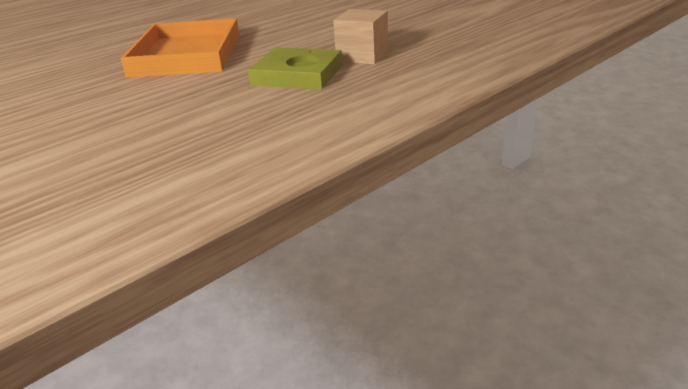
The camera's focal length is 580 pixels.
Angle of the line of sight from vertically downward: 58°
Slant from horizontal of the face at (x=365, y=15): 0°
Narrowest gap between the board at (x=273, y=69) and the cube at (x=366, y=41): 0.9cm
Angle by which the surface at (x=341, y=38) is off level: 90°
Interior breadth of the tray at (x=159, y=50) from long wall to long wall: 8.5cm
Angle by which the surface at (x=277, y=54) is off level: 0°
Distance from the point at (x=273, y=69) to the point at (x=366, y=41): 9.1cm
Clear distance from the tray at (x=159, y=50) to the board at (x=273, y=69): 4.2cm
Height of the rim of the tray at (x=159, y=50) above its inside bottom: 1.6cm
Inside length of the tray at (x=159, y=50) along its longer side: 10.7cm
